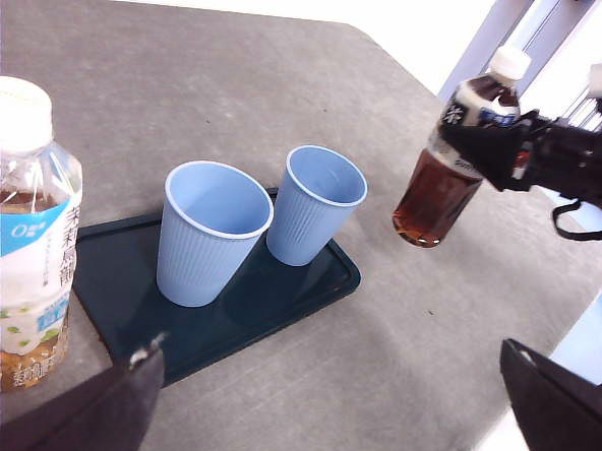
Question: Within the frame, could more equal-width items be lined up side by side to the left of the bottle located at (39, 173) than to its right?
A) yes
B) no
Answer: B) no

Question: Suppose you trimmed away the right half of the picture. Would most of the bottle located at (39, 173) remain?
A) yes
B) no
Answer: A) yes

